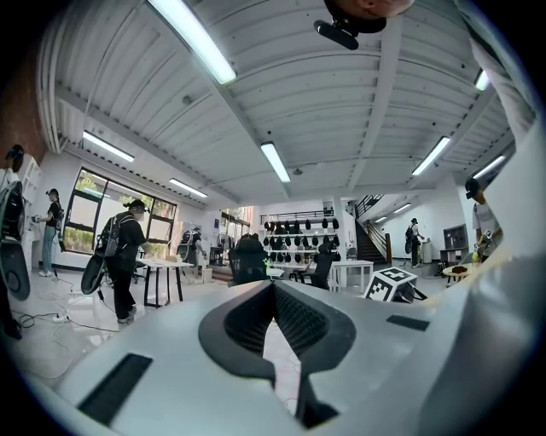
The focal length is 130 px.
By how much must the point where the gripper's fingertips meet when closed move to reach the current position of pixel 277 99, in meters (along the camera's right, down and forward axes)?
(0.052, -1.750, 1.344)

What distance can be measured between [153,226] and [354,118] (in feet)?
20.320

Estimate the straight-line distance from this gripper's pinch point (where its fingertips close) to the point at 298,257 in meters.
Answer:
3.607

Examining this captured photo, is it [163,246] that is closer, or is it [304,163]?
[304,163]

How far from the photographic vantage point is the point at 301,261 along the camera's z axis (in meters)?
3.457

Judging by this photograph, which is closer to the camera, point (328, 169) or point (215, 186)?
point (328, 169)

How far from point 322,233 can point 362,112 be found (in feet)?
9.437

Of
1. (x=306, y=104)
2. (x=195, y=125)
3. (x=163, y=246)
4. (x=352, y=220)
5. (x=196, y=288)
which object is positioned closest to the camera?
(x=306, y=104)

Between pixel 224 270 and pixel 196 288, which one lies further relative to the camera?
pixel 224 270

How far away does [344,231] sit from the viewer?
343.3 cm

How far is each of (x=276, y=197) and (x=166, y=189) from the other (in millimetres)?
4129

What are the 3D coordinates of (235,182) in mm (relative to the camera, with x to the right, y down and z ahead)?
(-1203, -1095, 3861)

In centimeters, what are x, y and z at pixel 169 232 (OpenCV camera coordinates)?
(-399.1, 56.0, 413.7)

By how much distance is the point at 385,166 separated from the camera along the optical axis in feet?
8.612

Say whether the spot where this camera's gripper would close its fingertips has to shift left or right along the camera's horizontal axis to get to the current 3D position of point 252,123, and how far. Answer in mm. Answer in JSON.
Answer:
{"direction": "left", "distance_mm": 356}

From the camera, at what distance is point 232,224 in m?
4.866

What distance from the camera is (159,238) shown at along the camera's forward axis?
371.1cm

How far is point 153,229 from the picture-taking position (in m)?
3.542

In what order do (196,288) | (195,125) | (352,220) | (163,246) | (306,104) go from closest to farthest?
(306,104) < (195,125) < (196,288) < (163,246) < (352,220)

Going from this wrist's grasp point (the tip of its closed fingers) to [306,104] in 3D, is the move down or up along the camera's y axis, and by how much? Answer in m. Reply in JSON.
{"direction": "up", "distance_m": 1.738}

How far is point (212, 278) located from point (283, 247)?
8.865 feet

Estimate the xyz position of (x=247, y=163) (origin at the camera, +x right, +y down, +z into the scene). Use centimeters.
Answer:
(-62.1, -132.5, 294.9)

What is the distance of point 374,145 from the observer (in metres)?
2.092

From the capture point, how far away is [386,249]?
4.139 metres

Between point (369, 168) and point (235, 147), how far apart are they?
3358mm

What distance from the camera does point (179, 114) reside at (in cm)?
148.8

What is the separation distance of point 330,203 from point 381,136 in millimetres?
2639
